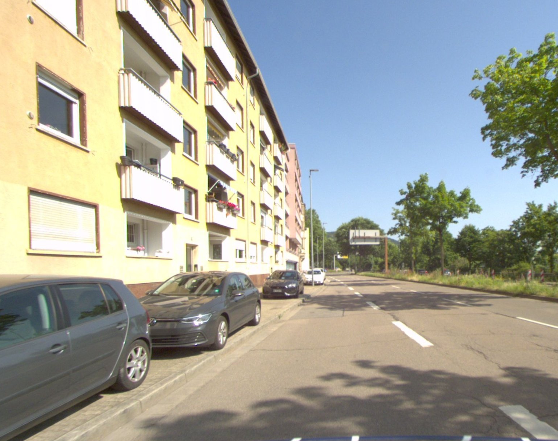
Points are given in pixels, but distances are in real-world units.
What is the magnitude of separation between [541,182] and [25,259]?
19.3m

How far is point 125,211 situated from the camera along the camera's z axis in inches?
459

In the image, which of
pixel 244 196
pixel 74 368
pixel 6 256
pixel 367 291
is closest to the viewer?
pixel 74 368

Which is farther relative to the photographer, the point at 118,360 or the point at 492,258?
the point at 492,258

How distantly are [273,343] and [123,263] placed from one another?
230 inches

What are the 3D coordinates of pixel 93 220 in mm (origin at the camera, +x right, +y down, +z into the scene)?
(-4751, 123, 10439)

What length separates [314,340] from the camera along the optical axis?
7676 millimetres

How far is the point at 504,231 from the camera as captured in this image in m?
40.6

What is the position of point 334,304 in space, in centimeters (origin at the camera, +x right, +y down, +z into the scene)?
(262, 386, 1480)

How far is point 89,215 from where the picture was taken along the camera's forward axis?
10.5m

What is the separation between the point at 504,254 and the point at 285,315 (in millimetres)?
42971

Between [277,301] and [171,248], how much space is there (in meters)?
5.58

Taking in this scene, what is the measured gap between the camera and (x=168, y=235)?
13973 mm

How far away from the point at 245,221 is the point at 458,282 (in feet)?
47.7

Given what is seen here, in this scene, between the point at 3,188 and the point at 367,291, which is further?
the point at 367,291

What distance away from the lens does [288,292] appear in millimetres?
16250

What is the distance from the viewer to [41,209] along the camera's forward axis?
915 centimetres

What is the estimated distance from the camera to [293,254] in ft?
148

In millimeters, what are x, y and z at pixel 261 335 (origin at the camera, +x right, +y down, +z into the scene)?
(-386, 3006, 8663)

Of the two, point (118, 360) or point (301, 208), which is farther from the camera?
point (301, 208)

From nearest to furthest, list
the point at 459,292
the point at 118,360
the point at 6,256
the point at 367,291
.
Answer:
the point at 118,360
the point at 6,256
the point at 459,292
the point at 367,291

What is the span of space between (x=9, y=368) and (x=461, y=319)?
950 centimetres

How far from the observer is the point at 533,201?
97.4 feet
